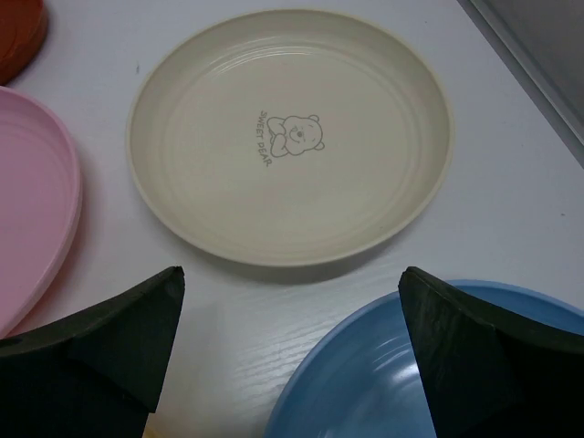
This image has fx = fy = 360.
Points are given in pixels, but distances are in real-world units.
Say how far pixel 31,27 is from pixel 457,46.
33.7 centimetres
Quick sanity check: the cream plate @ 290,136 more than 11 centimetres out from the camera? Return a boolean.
true
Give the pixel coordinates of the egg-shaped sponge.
no egg-shaped sponge in view
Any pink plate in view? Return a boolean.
true
